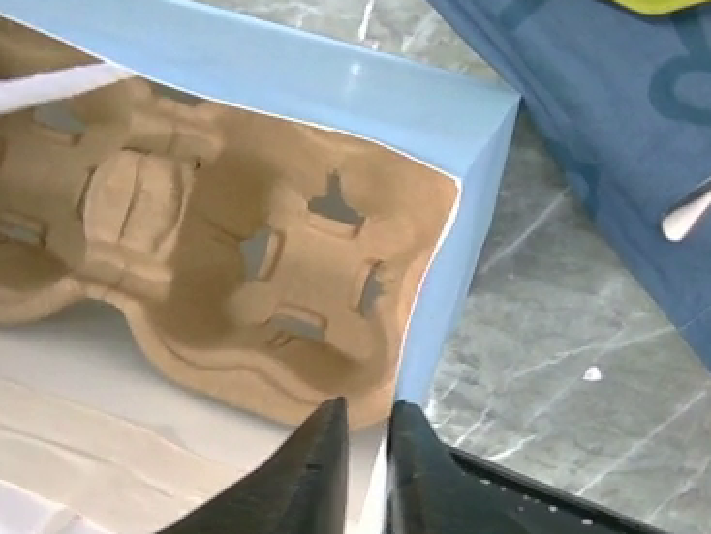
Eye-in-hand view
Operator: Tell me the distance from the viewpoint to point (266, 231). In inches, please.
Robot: About 10.6 in
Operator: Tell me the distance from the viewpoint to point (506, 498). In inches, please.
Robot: About 16.9 in
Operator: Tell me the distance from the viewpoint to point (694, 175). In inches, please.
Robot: About 14.1 in
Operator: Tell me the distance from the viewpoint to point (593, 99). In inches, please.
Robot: About 14.2 in
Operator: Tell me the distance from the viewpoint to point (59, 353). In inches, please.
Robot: About 9.3 in
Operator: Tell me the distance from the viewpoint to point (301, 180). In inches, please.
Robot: About 10.5 in
